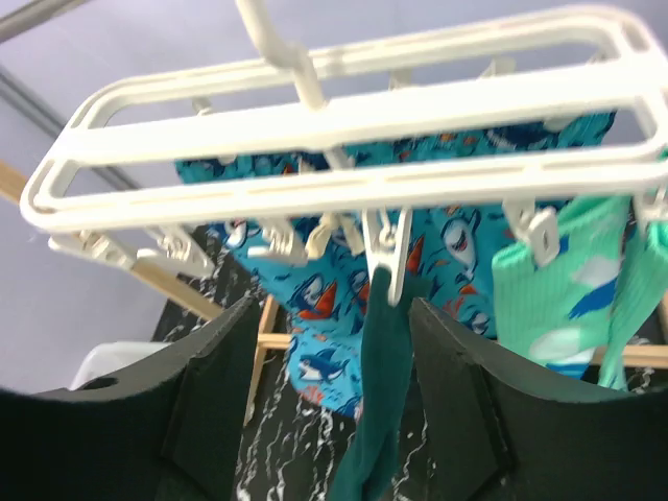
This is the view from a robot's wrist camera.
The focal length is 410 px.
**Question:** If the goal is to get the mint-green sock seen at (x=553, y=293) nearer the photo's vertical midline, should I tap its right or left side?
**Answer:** right

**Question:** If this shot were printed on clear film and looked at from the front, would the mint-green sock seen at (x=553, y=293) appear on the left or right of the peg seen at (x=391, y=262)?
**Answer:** right

